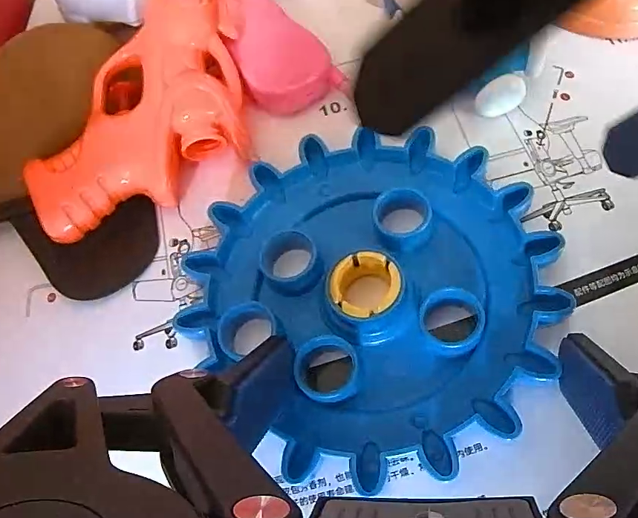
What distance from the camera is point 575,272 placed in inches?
6.70

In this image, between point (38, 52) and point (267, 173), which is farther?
point (38, 52)

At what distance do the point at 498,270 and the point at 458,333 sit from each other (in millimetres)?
24

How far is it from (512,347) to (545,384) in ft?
0.055

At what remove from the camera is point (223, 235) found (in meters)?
0.188

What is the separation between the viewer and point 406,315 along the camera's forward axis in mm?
166

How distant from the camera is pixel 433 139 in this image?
18.9 cm

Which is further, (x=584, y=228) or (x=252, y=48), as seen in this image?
(x=252, y=48)

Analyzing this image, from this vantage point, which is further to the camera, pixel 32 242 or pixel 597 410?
pixel 32 242

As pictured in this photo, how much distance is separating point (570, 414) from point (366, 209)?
0.094m

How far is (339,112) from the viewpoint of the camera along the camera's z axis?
0.719ft

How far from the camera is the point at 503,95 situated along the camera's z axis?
0.195m

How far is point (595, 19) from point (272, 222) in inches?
6.60

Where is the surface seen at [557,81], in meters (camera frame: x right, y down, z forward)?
(0.098, -0.075, 0.208)

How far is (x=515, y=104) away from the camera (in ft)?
0.662

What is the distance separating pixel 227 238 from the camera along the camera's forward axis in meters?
0.188

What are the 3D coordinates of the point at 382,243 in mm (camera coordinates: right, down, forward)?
(21, -5, 178)

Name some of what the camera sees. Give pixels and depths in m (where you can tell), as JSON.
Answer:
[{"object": "brown pouch", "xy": [8, 113], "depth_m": 0.216}, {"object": "blue toothed gear wheel", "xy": [380, 306], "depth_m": 0.170}, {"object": "orange toy water pistol", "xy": [142, 128]}]
